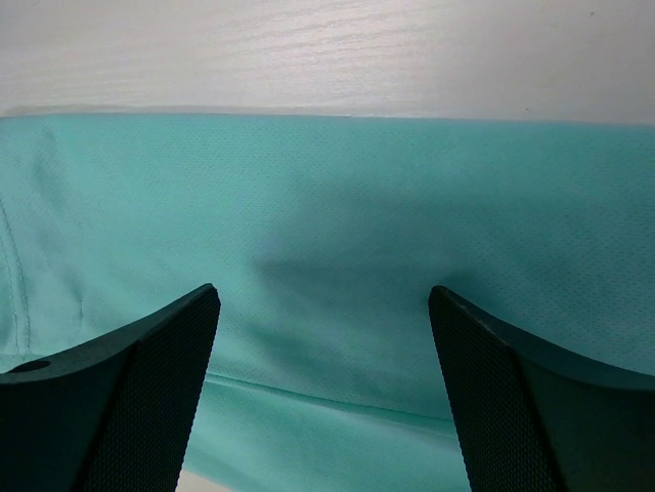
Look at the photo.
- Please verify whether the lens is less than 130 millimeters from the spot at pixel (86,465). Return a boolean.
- true
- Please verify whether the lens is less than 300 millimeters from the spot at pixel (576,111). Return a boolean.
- true
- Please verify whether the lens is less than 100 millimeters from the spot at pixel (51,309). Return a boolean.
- false
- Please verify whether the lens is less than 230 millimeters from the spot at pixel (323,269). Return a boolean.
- true
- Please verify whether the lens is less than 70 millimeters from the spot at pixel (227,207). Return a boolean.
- false
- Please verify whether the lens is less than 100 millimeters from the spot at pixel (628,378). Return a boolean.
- true
